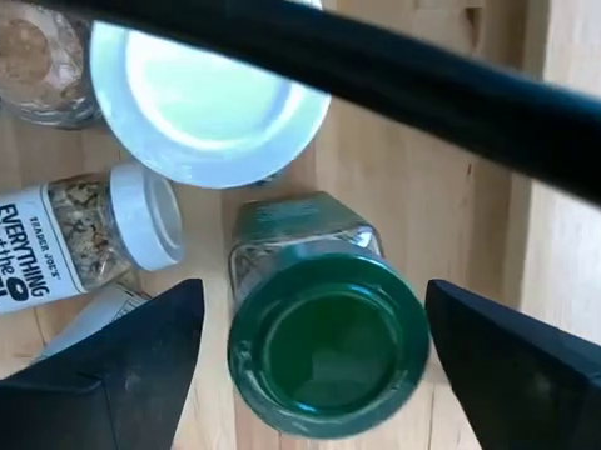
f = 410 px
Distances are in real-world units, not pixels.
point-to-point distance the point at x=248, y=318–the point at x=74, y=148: 13.3cm
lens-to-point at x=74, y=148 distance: 17.2cm
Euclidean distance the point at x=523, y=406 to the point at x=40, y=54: 14.3cm
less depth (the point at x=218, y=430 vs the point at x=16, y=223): The point at x=16, y=223
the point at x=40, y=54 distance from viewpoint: 11.0cm
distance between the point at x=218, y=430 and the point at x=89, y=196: 14.1cm
